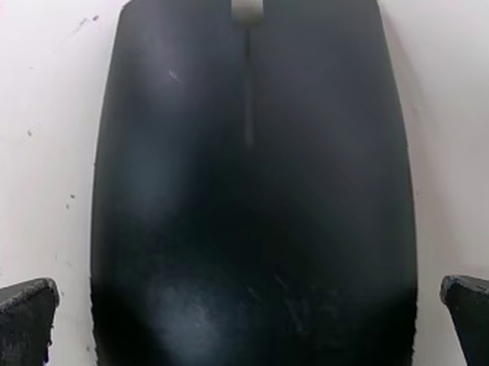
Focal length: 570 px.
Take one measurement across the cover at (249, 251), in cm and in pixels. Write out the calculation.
Real span: about 5.9 cm
Edges: (91, 251), (416, 251)
Span in pixels = 416 - 91 = 325 px
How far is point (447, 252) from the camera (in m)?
0.112
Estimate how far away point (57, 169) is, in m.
0.125
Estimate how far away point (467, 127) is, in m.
0.119
